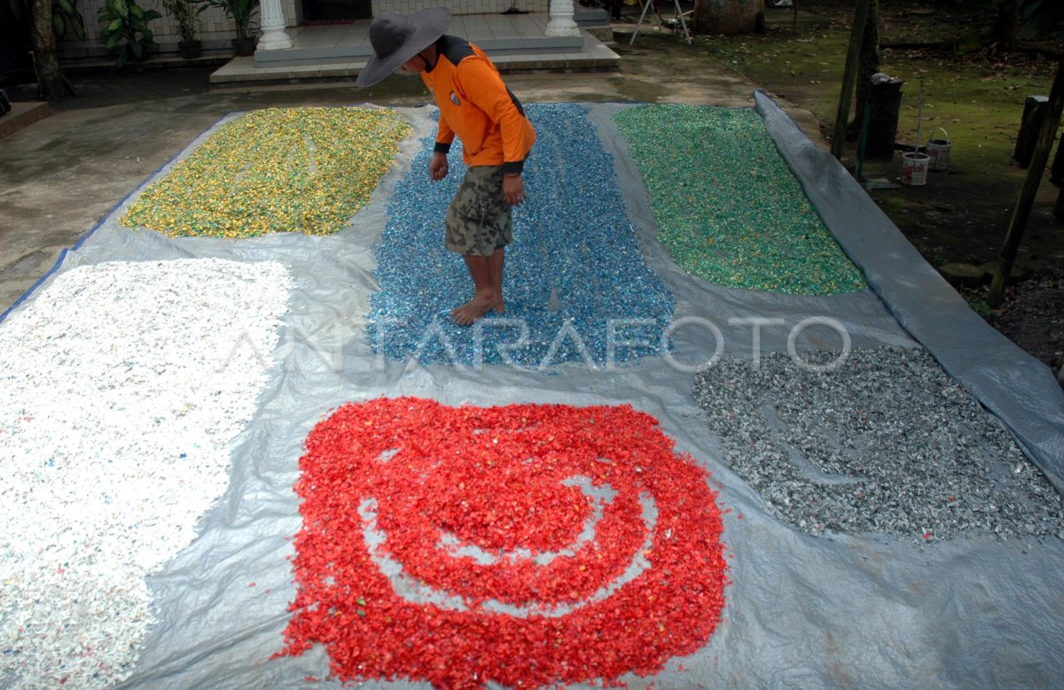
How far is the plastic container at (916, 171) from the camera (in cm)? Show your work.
Edge pixels: (915, 152), (915, 186)
Physical span ≈ 23.9 cm
Apparent span = 186 - 152 = 34 px
Focal length ≈ 800 px
Distance from the camera = focal length * physical span / apparent span = 800 * 23.9 / 34 = 562.4 cm
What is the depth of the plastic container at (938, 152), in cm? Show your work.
Edge pixels: (941, 127), (935, 171)
Physical span ≈ 32.6 cm
Apparent span = sqrt((941 - 935)^2 + (171 - 127)^2) = 44 px
Distance from the camera = focal length * physical span / apparent span = 800 * 32.6 / 44 = 592.7 cm
